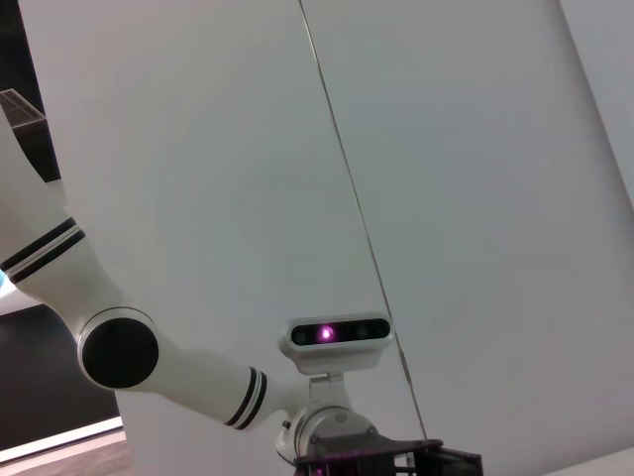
In this photo, of the point at (112, 349) and the point at (293, 81), the one closer to the camera is the point at (112, 349).
Comparing how far the point at (145, 211) and the point at (110, 312) are from the camera, the nearer is the point at (110, 312).
The point at (414, 198) is at a depth of 85.0 cm.
The camera is separated from the point at (395, 63) by 87.3 cm.
The point at (312, 66) appears at a camera distance of 87.4 cm.
The point at (110, 312) and the point at (395, 63) are 57.3 cm apart.
